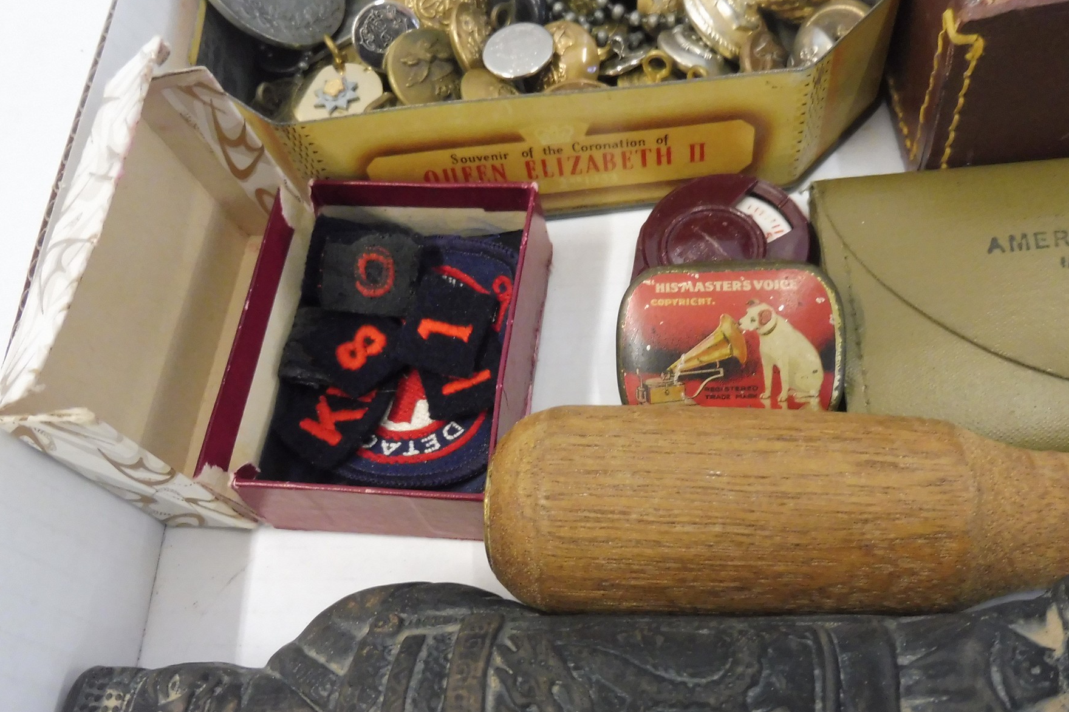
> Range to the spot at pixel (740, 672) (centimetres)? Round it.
18
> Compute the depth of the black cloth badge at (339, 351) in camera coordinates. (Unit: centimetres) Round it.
26
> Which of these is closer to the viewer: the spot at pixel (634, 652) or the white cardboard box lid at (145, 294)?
spot at pixel (634, 652)
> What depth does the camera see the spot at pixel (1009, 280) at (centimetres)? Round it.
23
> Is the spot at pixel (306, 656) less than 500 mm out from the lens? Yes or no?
Yes.
